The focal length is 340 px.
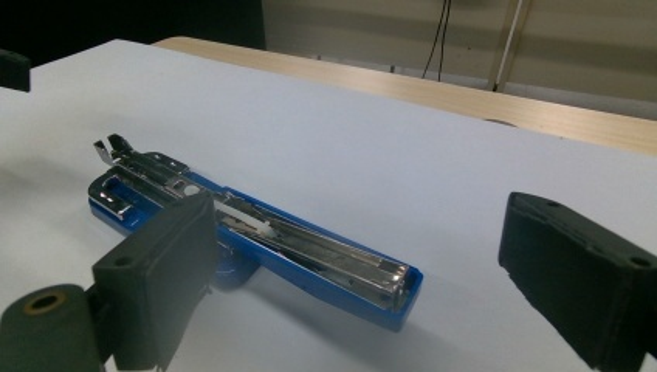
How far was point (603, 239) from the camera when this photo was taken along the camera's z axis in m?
0.068

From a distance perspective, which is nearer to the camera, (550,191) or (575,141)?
(550,191)

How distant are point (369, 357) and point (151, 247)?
110mm

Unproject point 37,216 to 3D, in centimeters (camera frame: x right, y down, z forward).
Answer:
(-19.2, 2.0, 22.1)

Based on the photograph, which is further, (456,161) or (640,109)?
(640,109)

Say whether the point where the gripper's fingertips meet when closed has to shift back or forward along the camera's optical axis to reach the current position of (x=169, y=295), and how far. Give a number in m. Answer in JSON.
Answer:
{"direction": "back", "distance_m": 0.043}

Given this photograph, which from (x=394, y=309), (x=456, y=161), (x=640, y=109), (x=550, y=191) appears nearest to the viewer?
(x=394, y=309)

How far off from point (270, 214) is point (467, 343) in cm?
10.5

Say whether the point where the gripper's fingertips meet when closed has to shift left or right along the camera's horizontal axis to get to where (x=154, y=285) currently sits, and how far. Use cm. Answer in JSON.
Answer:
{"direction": "left", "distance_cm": 4.2}

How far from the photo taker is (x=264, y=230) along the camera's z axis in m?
0.157

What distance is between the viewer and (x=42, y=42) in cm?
70.6

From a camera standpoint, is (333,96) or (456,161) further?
(333,96)

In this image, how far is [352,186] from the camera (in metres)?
0.225

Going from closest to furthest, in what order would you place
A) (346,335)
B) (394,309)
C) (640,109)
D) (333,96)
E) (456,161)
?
(394,309) → (346,335) → (456,161) → (333,96) → (640,109)

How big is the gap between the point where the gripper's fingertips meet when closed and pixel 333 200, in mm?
104

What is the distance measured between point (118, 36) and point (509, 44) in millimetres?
1225

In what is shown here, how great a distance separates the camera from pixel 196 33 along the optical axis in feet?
3.294

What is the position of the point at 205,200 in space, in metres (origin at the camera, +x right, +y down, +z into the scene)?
(-0.033, 0.004, 0.090)

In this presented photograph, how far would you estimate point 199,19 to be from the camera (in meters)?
0.999

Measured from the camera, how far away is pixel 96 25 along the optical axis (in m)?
0.777

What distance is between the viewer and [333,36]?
146.6cm

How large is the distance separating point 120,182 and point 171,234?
16.7cm

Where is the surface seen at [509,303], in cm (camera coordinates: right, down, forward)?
(8.5, 5.5, 15.7)

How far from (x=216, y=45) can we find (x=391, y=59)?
3.399 feet

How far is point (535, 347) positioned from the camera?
0.463ft

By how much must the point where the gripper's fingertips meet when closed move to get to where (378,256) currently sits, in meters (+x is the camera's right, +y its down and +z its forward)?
(0.011, 0.022, 0.022)

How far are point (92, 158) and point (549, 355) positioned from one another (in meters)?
0.323
